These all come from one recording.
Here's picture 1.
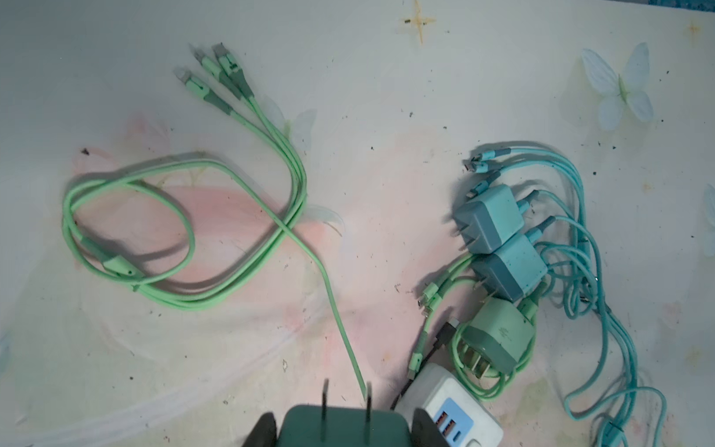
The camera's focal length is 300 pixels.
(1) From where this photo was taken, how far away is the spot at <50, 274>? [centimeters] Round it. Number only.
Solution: 17
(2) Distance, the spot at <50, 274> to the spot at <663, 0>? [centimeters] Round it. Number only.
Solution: 66
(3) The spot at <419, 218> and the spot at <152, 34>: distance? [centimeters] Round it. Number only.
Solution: 23
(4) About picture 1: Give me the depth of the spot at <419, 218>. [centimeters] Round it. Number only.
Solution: 26
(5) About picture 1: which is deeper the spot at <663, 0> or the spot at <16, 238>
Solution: spot at <663, 0>
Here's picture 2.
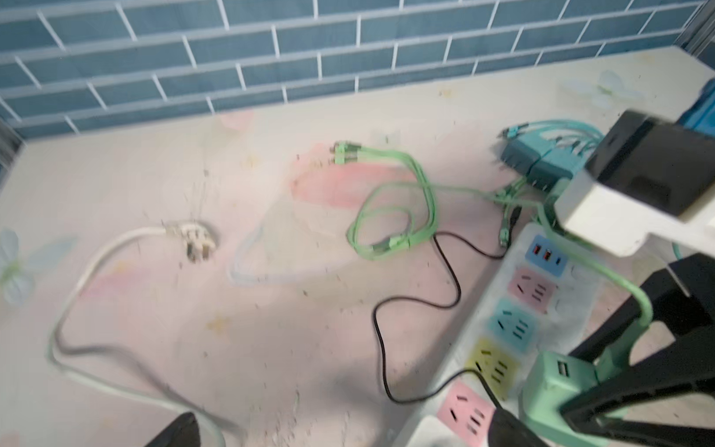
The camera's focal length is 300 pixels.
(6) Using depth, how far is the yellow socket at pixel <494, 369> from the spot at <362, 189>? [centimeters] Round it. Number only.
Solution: 24
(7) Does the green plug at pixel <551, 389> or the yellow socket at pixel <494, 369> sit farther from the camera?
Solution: yellow socket
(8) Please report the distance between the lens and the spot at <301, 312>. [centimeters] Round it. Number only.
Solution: 29
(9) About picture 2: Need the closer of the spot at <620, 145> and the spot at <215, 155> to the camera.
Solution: spot at <620, 145>
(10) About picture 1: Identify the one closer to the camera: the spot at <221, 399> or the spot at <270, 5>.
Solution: spot at <221, 399>
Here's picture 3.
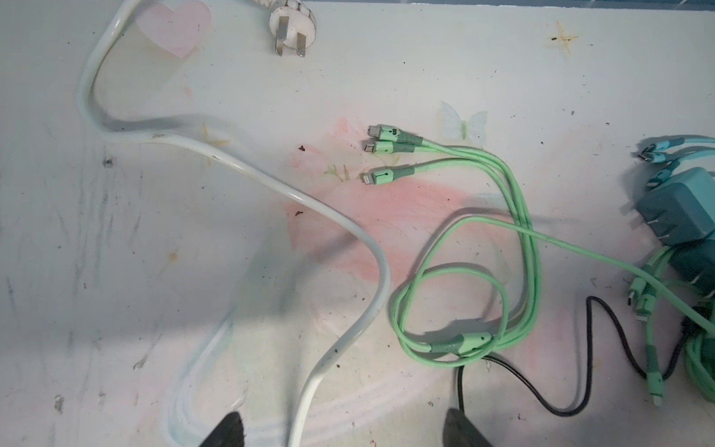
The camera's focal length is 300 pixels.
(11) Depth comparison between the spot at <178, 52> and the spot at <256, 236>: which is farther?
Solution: spot at <178, 52>
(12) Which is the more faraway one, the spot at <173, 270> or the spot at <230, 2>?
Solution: spot at <230, 2>
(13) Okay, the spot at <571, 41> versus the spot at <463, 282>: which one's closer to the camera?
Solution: spot at <463, 282>
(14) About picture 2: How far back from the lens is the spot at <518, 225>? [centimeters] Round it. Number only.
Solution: 36
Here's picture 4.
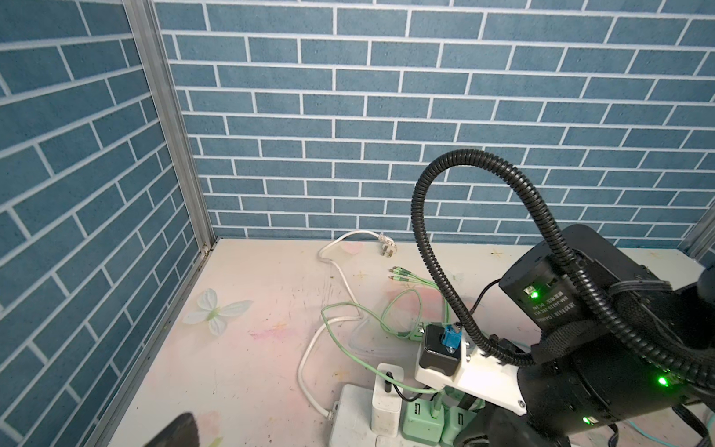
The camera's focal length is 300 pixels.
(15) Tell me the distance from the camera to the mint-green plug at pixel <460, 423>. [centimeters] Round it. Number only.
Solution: 31
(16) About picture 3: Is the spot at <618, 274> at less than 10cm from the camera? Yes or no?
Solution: no
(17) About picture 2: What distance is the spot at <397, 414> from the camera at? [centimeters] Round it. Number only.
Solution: 24
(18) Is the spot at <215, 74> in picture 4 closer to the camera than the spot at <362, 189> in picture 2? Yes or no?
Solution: no
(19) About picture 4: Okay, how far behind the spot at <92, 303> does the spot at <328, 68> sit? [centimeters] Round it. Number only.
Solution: 18
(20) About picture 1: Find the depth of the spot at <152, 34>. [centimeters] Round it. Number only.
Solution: 20
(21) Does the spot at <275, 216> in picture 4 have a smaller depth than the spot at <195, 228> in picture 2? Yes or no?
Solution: no
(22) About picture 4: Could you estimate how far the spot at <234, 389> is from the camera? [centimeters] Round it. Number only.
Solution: 40
